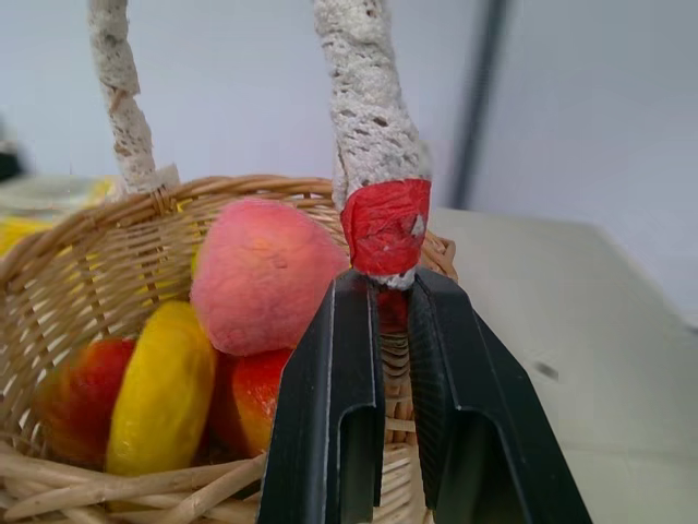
- the red tape at (384, 227) depth from viewpoint (centimetres): 8.3
- depth of the surface at (172, 372) (centimetres): 16.8
- the surface at (301, 304) vs the surface at (360, 62) depth delta (centimetres): 9.2
- viewer distance to the surface at (41, 366) (centimetres): 20.3
- the surface at (136, 441) camera range (centimetres): 15.3
